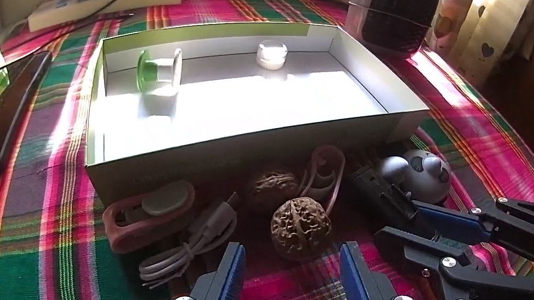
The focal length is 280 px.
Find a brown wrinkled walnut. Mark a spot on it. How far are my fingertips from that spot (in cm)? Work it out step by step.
Where the fingertips would meet: pixel (291, 251), depth: about 13.1 cm
Brown wrinkled walnut: pixel (300, 228), depth: about 12.5 cm
Ahead = object depth - fingertip depth = 12.5 - 13.1 = -0.6 cm
Right of the fingertips: about 0.4 cm
Down from the fingertips: about -1.2 cm
Total distance = sqrt(ahead^2 + right^2 + down^2) = sqrt((-0.6)^2 + 0.4^2 + (-1.2)^2) = 1.4 cm
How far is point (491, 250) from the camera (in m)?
0.173
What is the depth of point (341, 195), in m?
0.171
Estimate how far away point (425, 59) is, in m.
0.404
